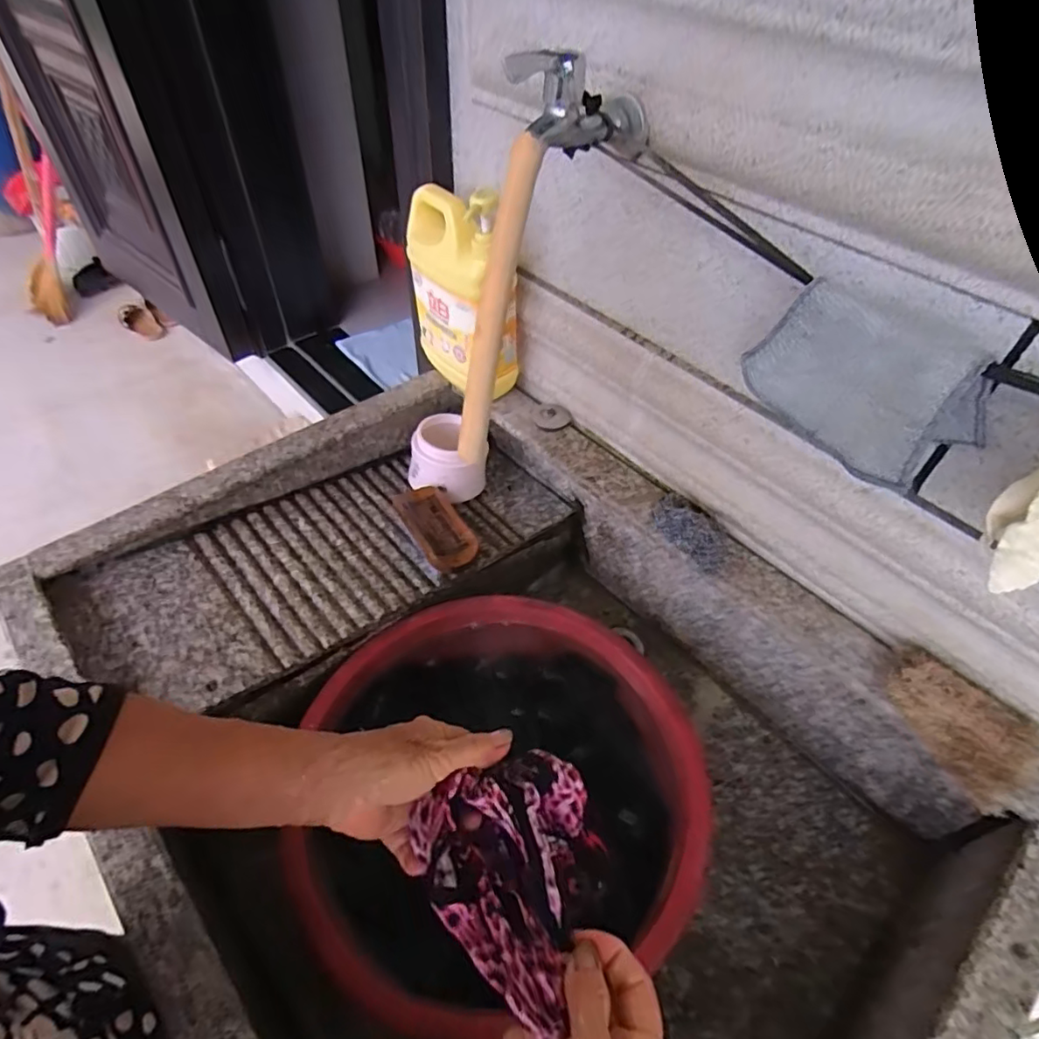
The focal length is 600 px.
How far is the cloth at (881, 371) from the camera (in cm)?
40.2
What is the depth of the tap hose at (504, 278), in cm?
48.5
